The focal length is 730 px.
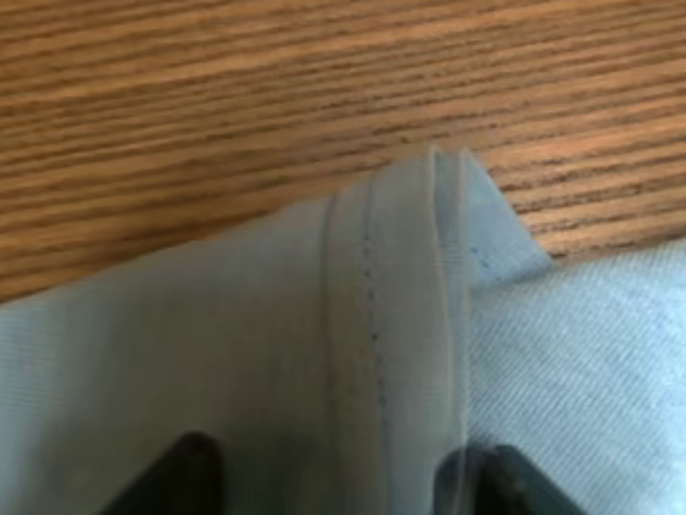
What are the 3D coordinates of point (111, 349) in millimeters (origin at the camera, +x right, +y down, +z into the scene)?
(-34, 13, 108)

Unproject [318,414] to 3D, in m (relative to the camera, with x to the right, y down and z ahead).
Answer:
(-0.003, 0.022, 0.103)

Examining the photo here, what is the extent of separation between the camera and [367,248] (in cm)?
10.4

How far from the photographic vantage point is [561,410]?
4.02 inches

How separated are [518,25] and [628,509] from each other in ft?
0.249

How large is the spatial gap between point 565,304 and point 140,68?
0.254 ft

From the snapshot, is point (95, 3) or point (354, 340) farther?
point (95, 3)

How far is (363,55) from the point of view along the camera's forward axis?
0.120 meters

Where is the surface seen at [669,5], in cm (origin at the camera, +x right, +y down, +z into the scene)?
(5.5, -4.2, 12.0)

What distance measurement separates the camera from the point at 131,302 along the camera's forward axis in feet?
0.357

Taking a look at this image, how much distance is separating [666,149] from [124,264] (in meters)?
0.088

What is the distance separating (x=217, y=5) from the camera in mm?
122

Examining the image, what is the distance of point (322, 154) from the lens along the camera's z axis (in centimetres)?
11.8

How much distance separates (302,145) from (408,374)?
0.041 m

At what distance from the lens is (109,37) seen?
12.1 centimetres

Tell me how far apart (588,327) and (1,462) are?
86 mm

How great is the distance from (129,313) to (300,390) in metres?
0.028

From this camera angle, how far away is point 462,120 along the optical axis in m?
0.118

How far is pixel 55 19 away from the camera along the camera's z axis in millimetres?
122
